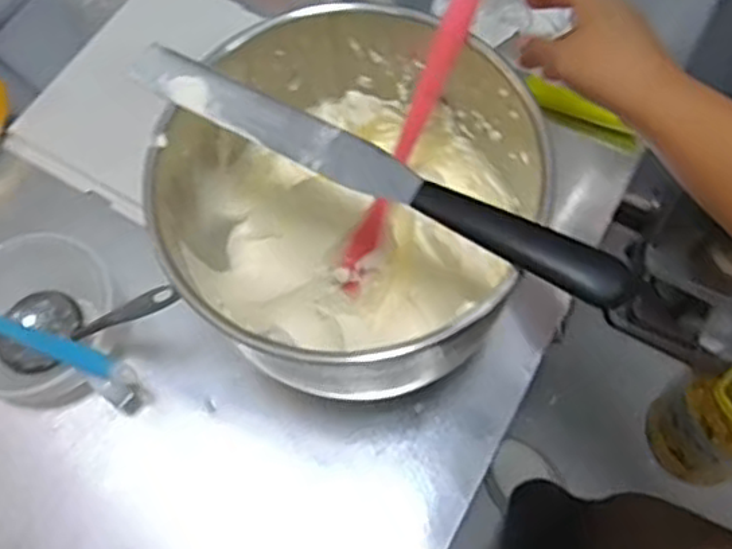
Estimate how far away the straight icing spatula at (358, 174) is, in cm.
44.9
